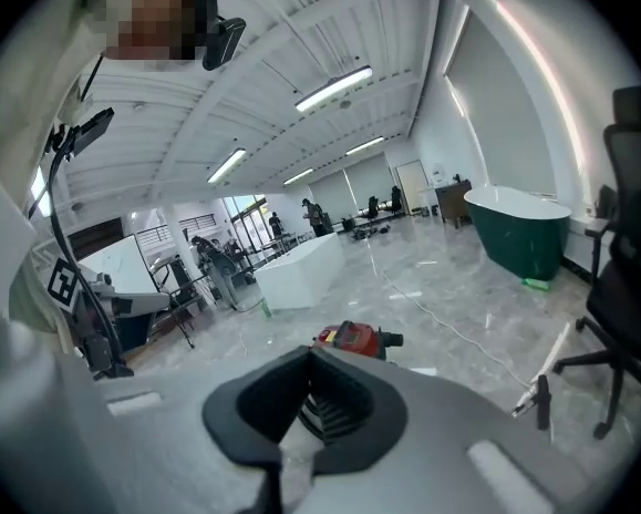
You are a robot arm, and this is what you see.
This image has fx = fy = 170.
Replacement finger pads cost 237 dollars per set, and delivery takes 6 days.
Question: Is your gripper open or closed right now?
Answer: The gripper's black fingers look partly open, with a gap between them.

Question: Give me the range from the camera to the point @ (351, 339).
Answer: 0.59 m.

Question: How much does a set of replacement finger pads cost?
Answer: A set of replacement finger pads costs 237 dollars.

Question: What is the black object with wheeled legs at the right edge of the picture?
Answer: An office chair

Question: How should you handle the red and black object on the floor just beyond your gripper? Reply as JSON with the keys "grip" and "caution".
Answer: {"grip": "Close firmly around a narrow, solid part of the body and lift slowly", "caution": "It may be heavy or unbalanced, so check the hold before raising it fully"}

